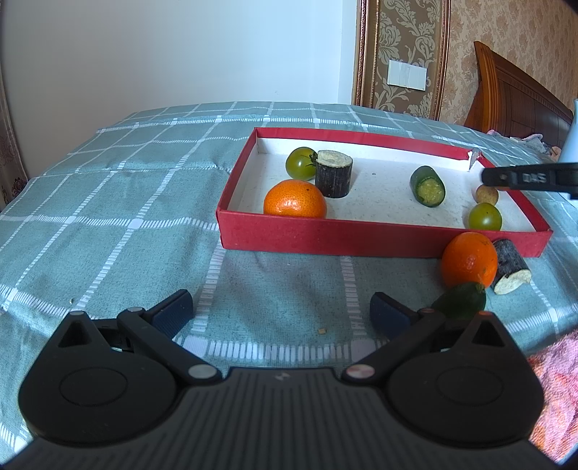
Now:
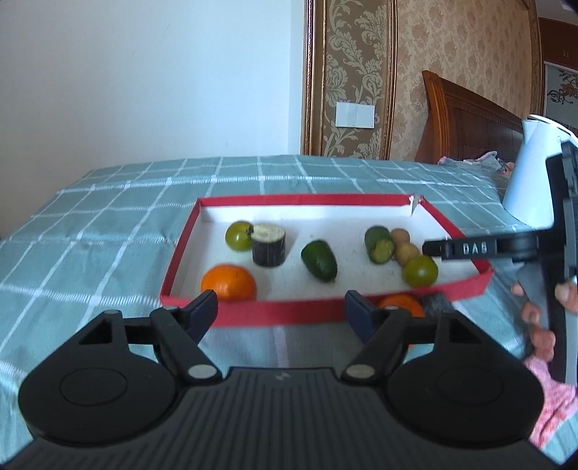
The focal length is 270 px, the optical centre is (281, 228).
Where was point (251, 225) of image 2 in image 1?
[315, 152]
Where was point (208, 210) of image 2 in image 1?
[264, 140]
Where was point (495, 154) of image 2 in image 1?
[540, 137]
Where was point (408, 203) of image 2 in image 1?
[467, 158]
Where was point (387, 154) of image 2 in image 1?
[437, 119]
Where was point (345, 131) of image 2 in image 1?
[396, 90]
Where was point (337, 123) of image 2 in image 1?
[388, 81]
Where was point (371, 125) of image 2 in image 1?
[422, 87]
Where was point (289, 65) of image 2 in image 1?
[342, 20]
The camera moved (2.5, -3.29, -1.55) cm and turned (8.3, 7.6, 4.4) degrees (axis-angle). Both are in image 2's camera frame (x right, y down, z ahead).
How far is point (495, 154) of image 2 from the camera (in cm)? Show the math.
Same point in image 1: (540, 137)
Lens distortion: too large to triangulate
Depth by eye ≈ 119.1 cm
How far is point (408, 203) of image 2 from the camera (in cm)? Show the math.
Same point in image 1: (467, 158)
Lens distortion: too large to triangulate
Depth by eye ≈ 36.4 cm
